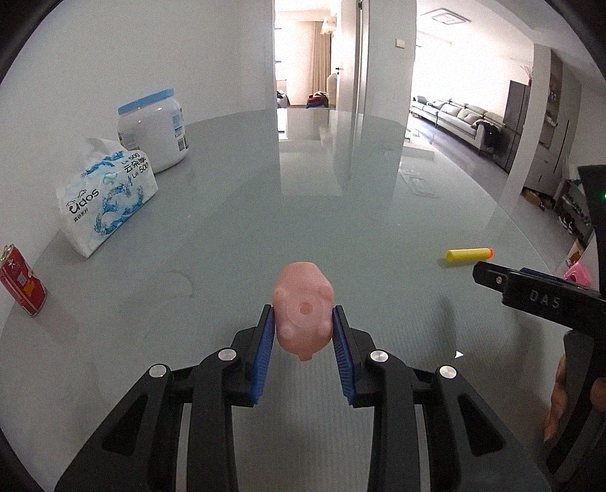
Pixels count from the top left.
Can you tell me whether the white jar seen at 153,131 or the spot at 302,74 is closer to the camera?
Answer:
the white jar seen at 153,131
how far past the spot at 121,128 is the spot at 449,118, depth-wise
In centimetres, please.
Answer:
335.6 cm
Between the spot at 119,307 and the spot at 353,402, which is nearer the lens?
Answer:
the spot at 353,402
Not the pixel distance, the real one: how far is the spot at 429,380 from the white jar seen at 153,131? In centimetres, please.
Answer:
48.2 cm
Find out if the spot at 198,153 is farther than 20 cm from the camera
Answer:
yes
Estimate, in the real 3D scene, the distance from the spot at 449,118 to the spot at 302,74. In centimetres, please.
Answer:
354.5 cm
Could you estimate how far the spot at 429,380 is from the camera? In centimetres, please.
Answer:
6.5 cm
